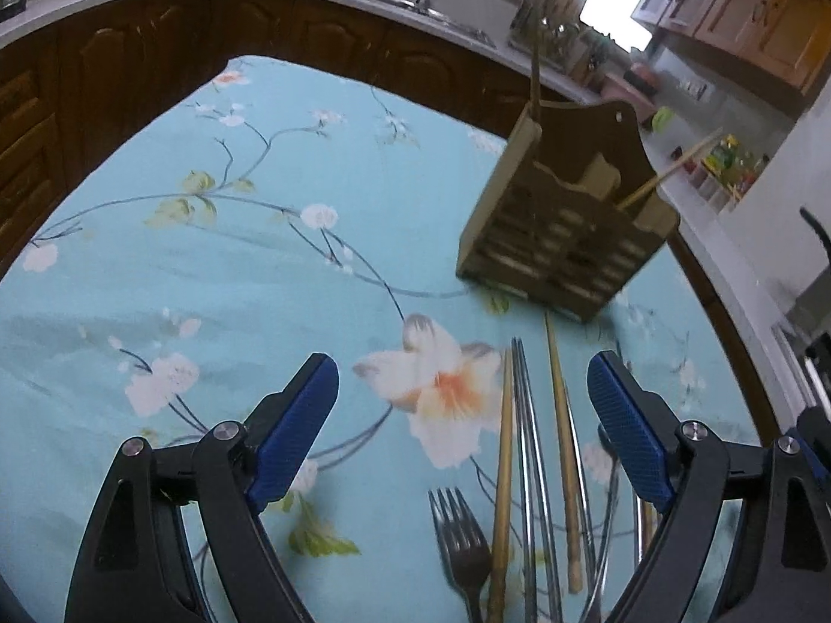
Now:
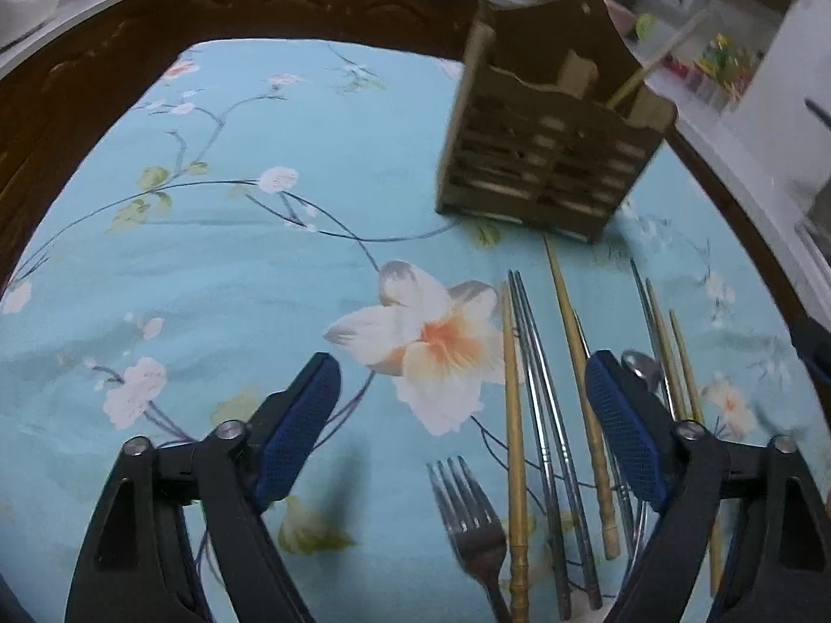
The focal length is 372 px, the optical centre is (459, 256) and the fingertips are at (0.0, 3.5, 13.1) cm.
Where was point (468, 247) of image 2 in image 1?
[481, 311]
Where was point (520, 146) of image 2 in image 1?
[538, 230]
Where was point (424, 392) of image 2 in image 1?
[432, 430]
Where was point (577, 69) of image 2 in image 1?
[602, 173]
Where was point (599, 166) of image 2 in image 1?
[603, 258]
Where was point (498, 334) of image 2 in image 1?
[499, 391]
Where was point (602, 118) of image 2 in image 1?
[614, 218]
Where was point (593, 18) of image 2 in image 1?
[623, 127]
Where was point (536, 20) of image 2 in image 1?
[574, 120]
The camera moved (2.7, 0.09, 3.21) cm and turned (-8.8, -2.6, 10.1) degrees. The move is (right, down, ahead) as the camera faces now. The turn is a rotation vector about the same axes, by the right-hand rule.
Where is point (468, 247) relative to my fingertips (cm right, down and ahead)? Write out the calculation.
Same point in image 1: (481, 311)
Lens distortion: small
Corrected for the turn = (481, 311) rotated by (8.8, 2.6, -10.1) degrees = (502, 248)
Shift in x = 502 - 468 = 34 px
Pixels from centre = 502 - 459 = 43 px
Depth = (focal length × move right - pixels from centre × move ahead) / shift = (372 × 2.7 - 43 × 3.21) / 34 = (1004.4 - 138.03) / 34 = 866.37 / 34 = 25.5 cm
Right of the camera = (x - centre x) × depth / focal length = (468 - 459) × 25.5 / 372 = 0.6 cm
Down from the camera = (y - centre y) × depth / focal length = (247 - 256) × 25.5 / 372 = -0.6 cm
From the fingertips = (right, down, depth) - fingertips = (0.6, -0.6, 25.5) - (0.0, 3.5, 13.1) = (0.6, -4.1, 12.4) cm
Would closing now pinch that exact spot? no
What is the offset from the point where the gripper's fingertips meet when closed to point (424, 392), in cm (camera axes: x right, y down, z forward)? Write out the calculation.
Same point in image 1: (432, 430)
Lens distortion: small
Corrected for the turn = (432, 430) rotated by (8.8, 2.6, -10.1) degrees = (474, 365)
Shift in x = 474 - 424 = 50 px
Pixels from centre = 474 - 459 = 15 px
Depth = (focal length × move right - pixels from centre × move ahead) / shift = (372 × 2.7 - 15 × 3.21) / 50 = (1004.4 - 48.15) / 50 = 956.25 / 50 = 19.1 cm
Right of the camera ≈ -1.9 cm
Down from the camera ≈ 7.3 cm
From the fingertips = (right, down, depth) - fingertips = (-1.9, 7.3, 19.1) - (0.0, 3.5, 13.1) = (-1.9, 3.8, 6.0) cm
Would closing now pinch that exact spot? no
